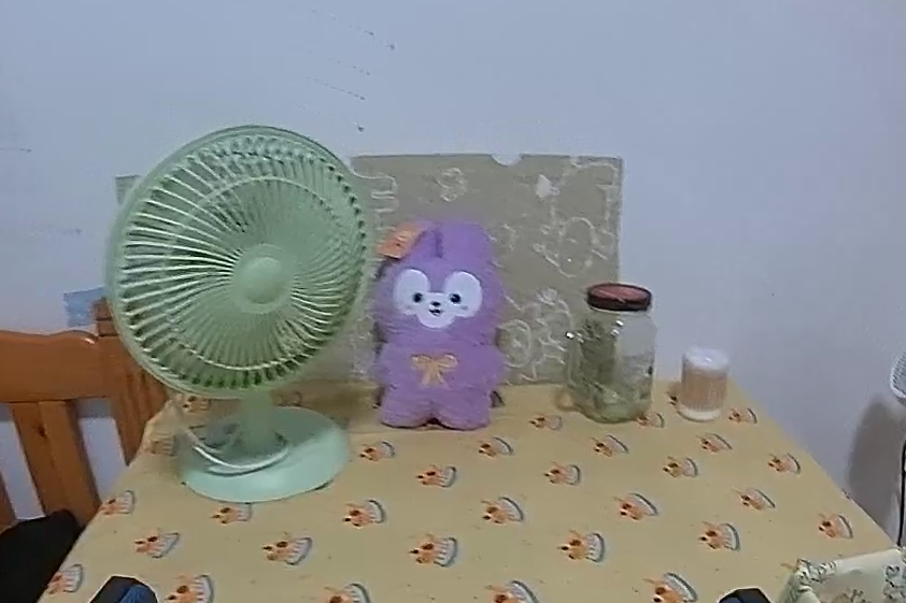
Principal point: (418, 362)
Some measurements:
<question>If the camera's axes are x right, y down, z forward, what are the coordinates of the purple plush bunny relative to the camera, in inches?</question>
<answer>0.3, -4.1, 27.2</answer>
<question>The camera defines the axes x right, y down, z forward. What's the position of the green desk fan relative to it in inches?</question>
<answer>-5.4, -4.0, 18.2</answer>
